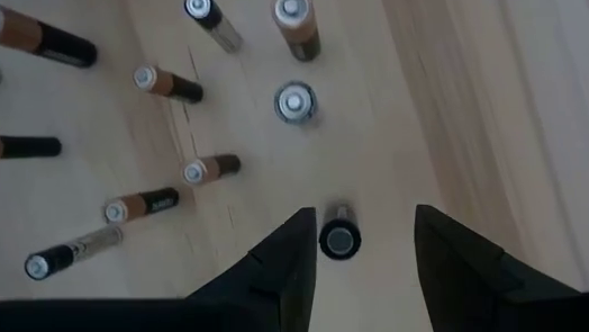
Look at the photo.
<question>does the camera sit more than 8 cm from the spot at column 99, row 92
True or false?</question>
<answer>true</answer>
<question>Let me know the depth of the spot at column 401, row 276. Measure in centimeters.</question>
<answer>16.4 cm</answer>
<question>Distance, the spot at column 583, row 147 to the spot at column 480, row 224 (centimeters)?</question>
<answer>5.7 cm</answer>
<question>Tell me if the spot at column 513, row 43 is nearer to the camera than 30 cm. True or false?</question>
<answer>true</answer>
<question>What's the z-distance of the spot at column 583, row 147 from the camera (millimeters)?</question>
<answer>151 mm</answer>
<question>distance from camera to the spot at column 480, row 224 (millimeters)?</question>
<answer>159 mm</answer>
